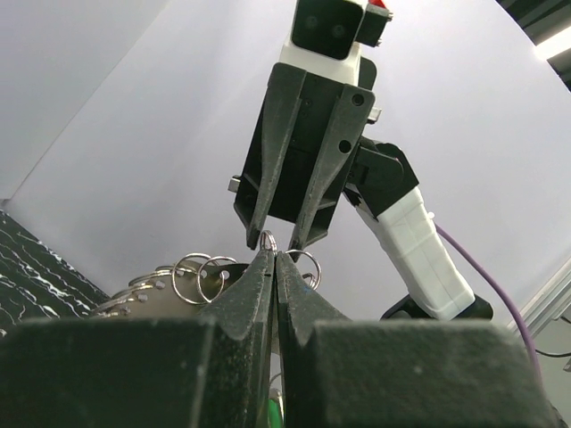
### Which of the spot at pixel <562, 313> and the spot at pixel <289, 119> is the camera farther from?
The spot at pixel <562, 313>.

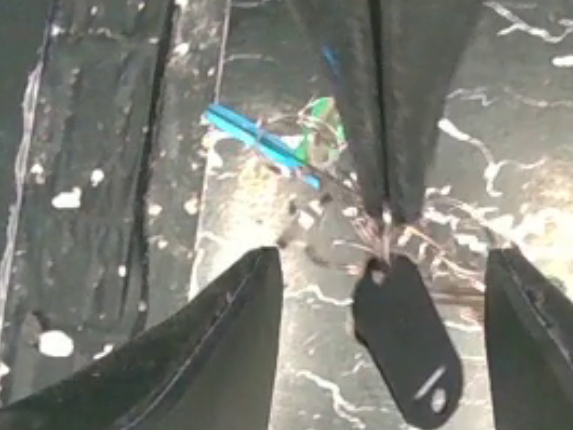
### Which of the spot at pixel <409, 102> and the spot at pixel <552, 256> is the camera farther from?
The spot at pixel <552, 256>.

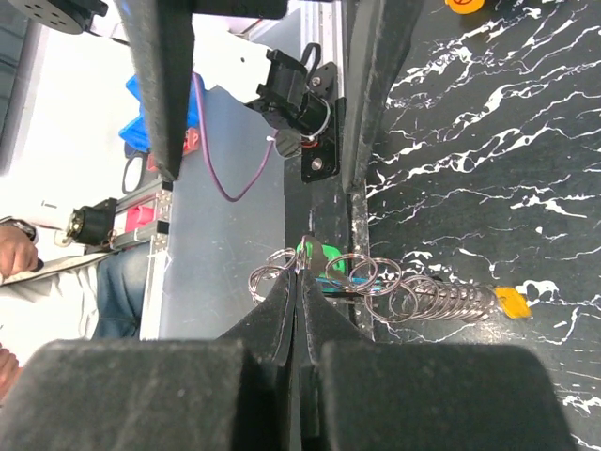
### Which of the spot at pixel <62, 158> and the spot at pixel <168, 66> is the camera farther from?
The spot at pixel <62, 158>.

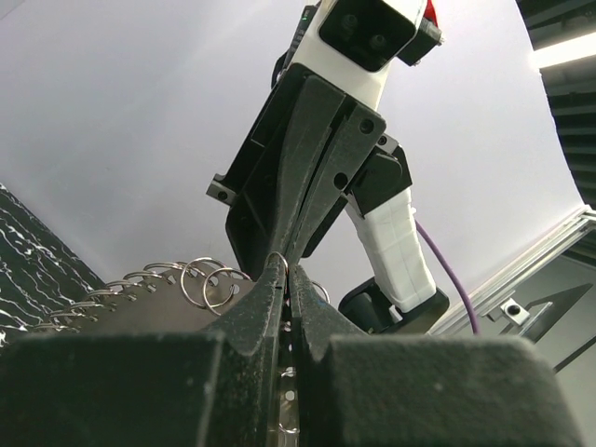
### Which of the spot at pixel <483, 200> and the spot at pixel <575, 349> is the camera farther from?
The spot at pixel <575, 349>.

